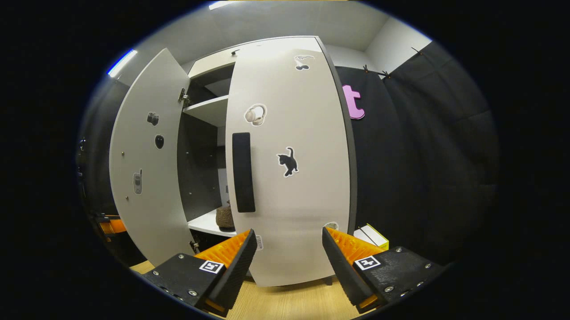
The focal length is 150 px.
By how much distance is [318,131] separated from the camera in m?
0.292

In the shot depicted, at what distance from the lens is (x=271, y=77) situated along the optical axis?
299mm

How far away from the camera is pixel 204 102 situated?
0.401 m

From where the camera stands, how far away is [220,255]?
3.35 inches

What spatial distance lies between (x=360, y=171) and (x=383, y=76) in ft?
3.619

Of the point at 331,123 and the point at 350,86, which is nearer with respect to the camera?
the point at 331,123

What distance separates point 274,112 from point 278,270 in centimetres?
45.3

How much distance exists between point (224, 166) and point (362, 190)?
763mm

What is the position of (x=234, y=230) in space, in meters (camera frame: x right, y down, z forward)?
(-0.154, 0.227, 0.361)

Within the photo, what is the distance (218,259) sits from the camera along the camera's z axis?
79 millimetres

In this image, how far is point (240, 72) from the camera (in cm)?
30.7

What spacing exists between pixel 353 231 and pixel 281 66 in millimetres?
531

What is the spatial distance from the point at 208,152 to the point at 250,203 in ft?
1.583

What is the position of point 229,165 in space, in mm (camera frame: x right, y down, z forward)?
(-120, 5, 284)

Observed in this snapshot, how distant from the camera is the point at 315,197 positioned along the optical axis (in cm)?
28.7

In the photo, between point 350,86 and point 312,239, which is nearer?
point 312,239

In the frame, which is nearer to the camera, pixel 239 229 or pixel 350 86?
pixel 239 229

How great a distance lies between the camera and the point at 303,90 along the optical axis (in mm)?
296

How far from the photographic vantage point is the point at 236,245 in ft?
0.359

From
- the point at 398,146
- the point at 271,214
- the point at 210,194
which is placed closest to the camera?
the point at 271,214

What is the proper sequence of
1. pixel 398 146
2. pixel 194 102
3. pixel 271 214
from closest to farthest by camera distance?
1. pixel 271 214
2. pixel 194 102
3. pixel 398 146

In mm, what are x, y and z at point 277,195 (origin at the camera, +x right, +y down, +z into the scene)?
(-17, 75, 283)

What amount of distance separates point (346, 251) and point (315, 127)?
265 mm
